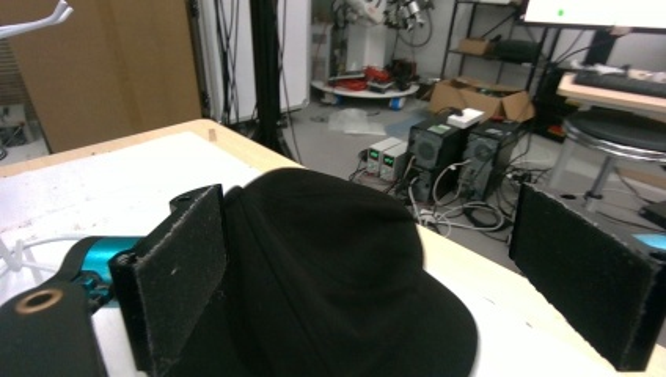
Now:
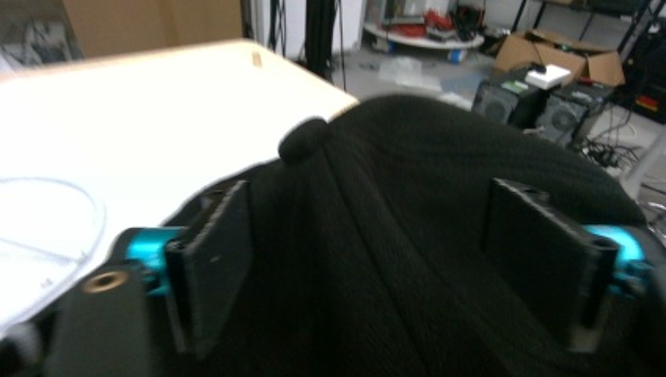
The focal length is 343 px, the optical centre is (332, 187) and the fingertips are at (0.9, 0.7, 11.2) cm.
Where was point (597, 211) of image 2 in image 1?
[382, 216]
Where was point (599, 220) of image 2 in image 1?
[382, 221]
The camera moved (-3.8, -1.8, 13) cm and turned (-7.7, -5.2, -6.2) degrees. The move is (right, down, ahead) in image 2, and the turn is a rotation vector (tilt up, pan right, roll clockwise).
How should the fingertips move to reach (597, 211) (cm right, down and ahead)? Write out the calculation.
In image 1: (382, 216)
Lens distortion: small
Corrected for the turn = (382, 216) rotated by (7.7, 5.2, 6.2) degrees = (413, 177)
Parallax in x = 413 - 597 = -184 px
Pixels from centre = 413 - 332 = 81 px
Depth = (focal length * move right - pixels from centre * move ahead) / parallax = (343 * (-3.8) - 81 * 13) / (-184) = (-1303.4 - 1053) / (-184) = -2356.4 / (-184) = 12.8 cm
Right of the camera = (x - centre x) * depth / focal length = (597 - 332) * 12.8 / 343 = 9.9 cm
Down from the camera = (y - centre y) * depth / focal length = (211 - 187) * 12.8 / 343 = 0.9 cm
Offset = (right, down, depth) - fingertips = (9.9, 0.9, 12.8) - (0.9, 0.7, 11.2) = (9.0, 0.2, 1.6) cm
Between the fingers? no
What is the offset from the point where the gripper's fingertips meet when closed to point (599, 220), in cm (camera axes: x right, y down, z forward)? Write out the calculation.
In image 1: (382, 221)
Lens distortion: small
Corrected for the turn = (382, 221) rotated by (7.7, 5.2, 6.2) degrees = (412, 182)
Parallax in x = 412 - 599 = -187 px
Pixels from centre = 412 - 332 = 80 px
Depth = (focal length * move right - pixels from centre * move ahead) / parallax = (343 * (-3.8) - 80 * 13) / (-187) = (-1303.4 - 1040) / (-187) = -2343.4 / (-187) = 12.5 cm
Right of the camera = (x - centre x) * depth / focal length = (599 - 332) * 12.5 / 343 = 9.7 cm
Down from the camera = (y - centre y) * depth / focal length = (220 - 187) * 12.5 / 343 = 1.2 cm
Offset = (right, down, depth) - fingertips = (9.7, 1.2, 12.5) - (0.9, 0.7, 11.2) = (8.8, 0.5, 1.3) cm
Between the fingers? no
